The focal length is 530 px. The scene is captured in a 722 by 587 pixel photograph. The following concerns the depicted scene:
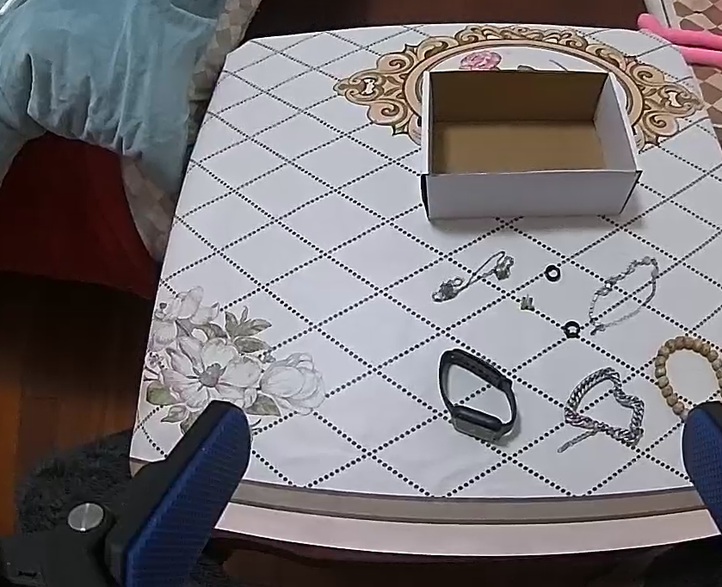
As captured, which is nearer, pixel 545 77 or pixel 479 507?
pixel 479 507

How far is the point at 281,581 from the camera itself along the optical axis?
2.502 feet

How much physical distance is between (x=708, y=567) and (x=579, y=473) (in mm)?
247

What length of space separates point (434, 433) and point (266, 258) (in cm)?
21.6

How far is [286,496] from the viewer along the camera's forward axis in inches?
15.59

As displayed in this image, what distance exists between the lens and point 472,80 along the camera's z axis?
1.493ft

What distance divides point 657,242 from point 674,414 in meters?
0.16

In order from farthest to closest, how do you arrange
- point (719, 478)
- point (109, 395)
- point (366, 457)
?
point (109, 395)
point (366, 457)
point (719, 478)

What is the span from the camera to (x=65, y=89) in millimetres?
462

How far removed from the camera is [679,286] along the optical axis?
0.40m

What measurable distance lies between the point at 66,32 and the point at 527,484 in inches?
24.21

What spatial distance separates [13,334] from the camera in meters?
1.05

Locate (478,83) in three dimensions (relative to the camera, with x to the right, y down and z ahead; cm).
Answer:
(10.6, -19.6, 45.7)

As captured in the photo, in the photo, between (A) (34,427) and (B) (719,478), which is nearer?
(B) (719,478)

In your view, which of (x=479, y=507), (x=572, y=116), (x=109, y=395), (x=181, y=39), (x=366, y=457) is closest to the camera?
(x=479, y=507)

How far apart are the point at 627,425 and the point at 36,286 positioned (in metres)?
1.22

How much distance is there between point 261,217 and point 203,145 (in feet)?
0.42

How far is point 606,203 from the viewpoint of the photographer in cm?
42.5

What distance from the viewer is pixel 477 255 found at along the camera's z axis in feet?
1.48

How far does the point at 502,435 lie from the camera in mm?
385

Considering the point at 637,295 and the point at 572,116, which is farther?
the point at 572,116

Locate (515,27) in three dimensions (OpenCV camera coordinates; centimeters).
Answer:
(17.6, -32.1, 55.8)

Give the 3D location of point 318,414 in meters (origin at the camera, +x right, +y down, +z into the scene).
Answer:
(-0.036, 0.097, 0.418)
